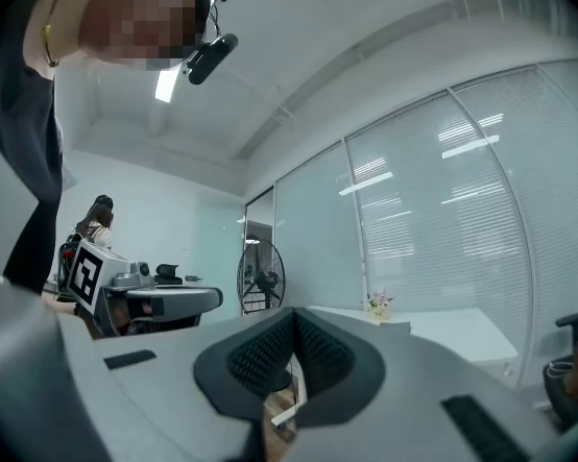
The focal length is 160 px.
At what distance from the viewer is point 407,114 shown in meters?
0.901

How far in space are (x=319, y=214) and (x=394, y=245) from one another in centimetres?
70.9

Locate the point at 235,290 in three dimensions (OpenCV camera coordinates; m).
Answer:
(-0.821, 0.905, 2.256)

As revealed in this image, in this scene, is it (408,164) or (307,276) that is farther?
(307,276)

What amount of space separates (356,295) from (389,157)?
106.5cm

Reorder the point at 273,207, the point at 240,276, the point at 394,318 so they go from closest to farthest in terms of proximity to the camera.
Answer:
1. the point at 394,318
2. the point at 240,276
3. the point at 273,207

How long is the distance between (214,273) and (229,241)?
0.541 metres

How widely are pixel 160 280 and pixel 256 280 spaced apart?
1.234 metres

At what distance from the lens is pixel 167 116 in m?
1.834

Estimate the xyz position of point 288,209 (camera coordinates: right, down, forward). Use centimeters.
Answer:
(-0.6, -24.9, 177.2)

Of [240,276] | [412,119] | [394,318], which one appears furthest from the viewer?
[240,276]

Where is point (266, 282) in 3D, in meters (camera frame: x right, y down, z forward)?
(-0.203, 0.460, 1.371)

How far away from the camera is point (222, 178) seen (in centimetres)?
255.1

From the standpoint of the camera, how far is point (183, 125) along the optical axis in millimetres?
2081

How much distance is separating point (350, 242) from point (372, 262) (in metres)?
0.234

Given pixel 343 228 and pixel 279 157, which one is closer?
pixel 343 228

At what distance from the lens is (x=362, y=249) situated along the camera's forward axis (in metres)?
1.075

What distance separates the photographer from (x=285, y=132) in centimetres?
211.6

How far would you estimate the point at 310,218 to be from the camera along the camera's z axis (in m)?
1.508

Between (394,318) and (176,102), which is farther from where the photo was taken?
(176,102)

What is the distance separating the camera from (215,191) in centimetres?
242.4

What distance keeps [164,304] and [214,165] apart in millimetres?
2923

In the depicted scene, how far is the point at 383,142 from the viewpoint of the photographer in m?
1.057
